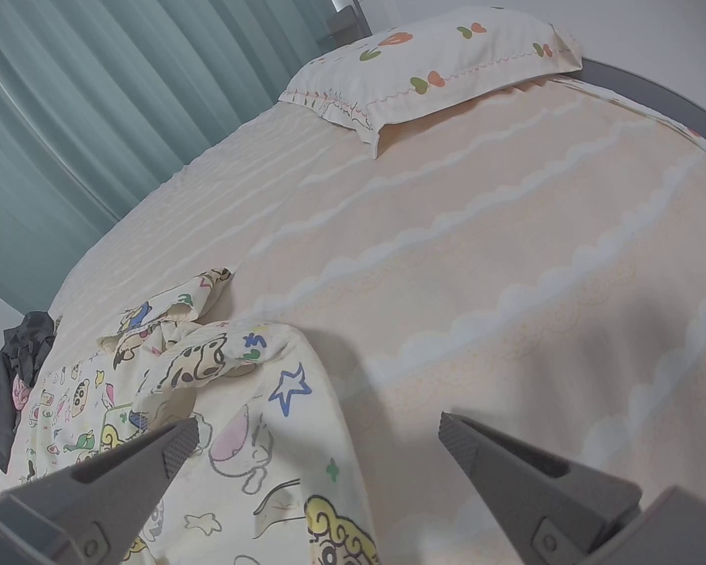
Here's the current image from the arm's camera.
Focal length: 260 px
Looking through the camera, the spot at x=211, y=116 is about 105 cm away.
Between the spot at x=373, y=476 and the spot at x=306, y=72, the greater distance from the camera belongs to the spot at x=306, y=72.
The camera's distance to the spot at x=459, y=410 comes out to 10 cm.
